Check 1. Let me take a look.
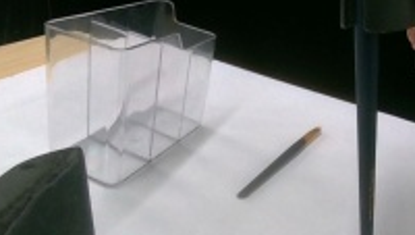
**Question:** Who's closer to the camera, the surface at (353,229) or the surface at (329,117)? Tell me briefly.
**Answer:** Looks like the surface at (353,229).

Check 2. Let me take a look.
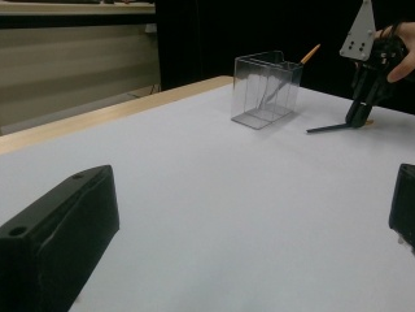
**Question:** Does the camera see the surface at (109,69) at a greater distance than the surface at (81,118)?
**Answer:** Yes

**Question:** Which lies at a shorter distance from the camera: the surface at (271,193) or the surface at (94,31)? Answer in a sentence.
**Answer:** The surface at (271,193) is in front.

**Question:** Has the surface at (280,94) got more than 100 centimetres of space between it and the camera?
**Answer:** No

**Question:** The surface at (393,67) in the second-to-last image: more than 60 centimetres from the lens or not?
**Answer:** Yes

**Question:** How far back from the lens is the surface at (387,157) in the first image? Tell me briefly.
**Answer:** Around 40.8 centimetres.

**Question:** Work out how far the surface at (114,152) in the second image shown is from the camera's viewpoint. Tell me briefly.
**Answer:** Roughly 36.1 centimetres.

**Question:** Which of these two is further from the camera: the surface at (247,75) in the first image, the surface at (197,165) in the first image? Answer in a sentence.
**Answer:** The surface at (247,75) in the first image lies farther out.

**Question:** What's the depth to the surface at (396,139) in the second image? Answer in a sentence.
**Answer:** The depth is 43.7 centimetres.

